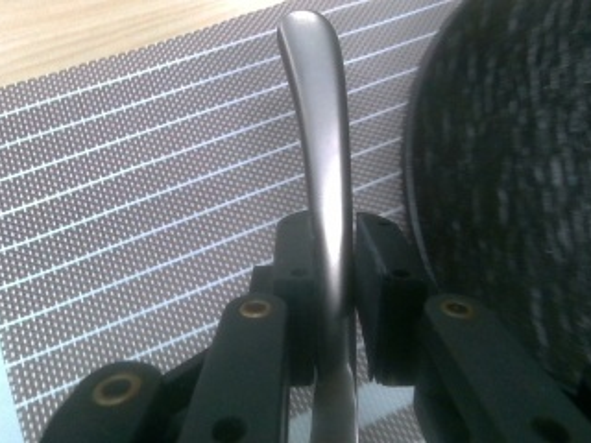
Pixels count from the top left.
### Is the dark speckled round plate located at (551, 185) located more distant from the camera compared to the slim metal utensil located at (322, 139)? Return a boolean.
true

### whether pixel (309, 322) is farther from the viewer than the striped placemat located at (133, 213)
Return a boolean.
false

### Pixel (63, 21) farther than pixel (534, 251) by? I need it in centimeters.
4.7 centimetres

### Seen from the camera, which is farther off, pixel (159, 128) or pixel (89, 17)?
pixel (89, 17)

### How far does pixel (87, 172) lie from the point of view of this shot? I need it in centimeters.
14.5 centimetres

